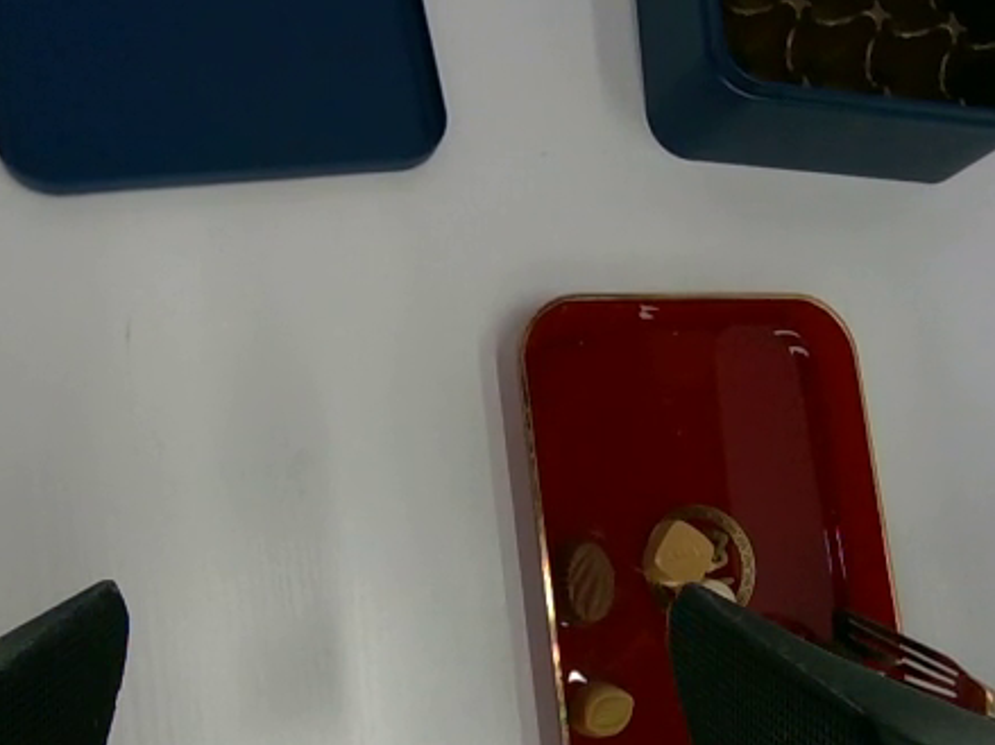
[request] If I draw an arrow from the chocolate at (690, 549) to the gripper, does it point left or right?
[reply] Left
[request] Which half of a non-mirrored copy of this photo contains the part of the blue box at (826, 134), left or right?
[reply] Right
